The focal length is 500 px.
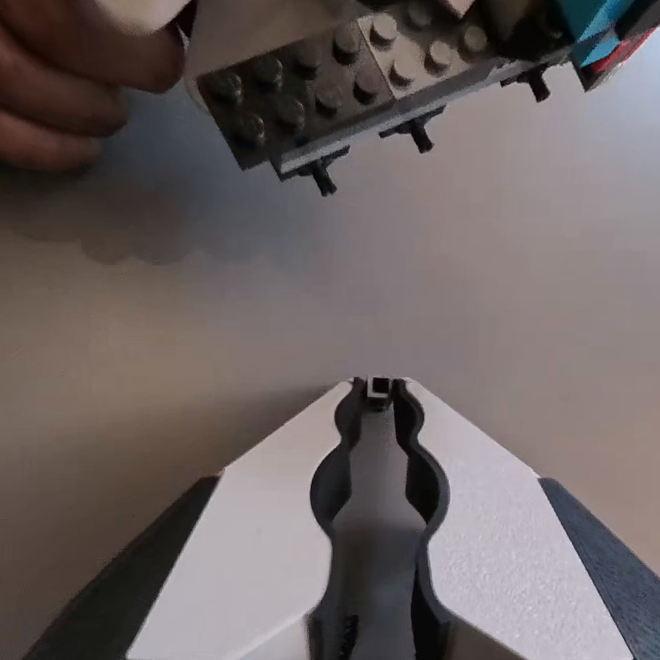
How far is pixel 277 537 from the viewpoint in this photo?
78 mm

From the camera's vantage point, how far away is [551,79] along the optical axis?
0.670 ft

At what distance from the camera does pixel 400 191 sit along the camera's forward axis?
0.189 m

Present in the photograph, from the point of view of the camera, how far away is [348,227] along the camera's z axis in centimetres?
18.5

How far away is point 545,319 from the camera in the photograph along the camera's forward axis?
0.164 m

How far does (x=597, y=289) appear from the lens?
0.546 feet

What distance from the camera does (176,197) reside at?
195mm

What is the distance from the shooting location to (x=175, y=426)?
0.523ft

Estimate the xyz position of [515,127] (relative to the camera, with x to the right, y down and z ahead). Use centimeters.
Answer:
(7.1, -7.2, 19.7)

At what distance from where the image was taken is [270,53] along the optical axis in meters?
0.105

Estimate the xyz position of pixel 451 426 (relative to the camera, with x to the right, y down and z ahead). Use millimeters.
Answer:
(28, 22, 108)
